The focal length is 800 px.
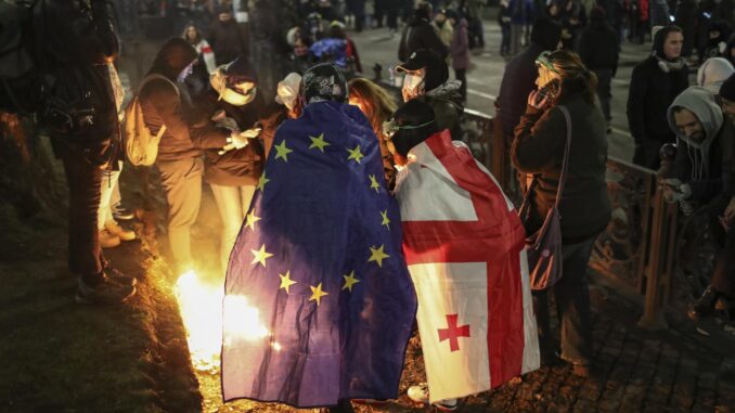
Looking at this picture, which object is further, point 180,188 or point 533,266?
point 180,188

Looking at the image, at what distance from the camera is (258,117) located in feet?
22.1

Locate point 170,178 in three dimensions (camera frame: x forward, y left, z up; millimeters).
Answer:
(6836, 1686, 242)

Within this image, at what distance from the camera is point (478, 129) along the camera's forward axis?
28.5 ft

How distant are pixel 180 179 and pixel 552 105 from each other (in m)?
3.31

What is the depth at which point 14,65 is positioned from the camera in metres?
5.00

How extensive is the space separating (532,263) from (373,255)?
1.35m

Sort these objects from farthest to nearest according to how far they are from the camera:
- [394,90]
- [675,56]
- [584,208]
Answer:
[394,90] > [675,56] > [584,208]

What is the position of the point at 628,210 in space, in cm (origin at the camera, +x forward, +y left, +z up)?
(654, -214, -4)

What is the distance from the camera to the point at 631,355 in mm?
5941

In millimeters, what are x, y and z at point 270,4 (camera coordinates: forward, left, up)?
(20453, 2487, 5169)

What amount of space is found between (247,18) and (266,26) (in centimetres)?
62

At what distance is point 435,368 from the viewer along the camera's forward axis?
489 centimetres

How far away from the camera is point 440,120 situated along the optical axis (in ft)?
20.4

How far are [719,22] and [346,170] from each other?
12599 mm

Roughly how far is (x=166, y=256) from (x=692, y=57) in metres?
18.2

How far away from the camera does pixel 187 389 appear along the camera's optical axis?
17.1 feet

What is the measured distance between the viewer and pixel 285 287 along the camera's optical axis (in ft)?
14.5

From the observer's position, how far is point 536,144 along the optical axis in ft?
16.8

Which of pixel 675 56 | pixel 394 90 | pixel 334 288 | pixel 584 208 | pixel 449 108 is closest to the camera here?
pixel 334 288

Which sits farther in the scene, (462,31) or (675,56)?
(462,31)

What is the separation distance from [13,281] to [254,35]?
1566 cm

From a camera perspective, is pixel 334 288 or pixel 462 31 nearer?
pixel 334 288
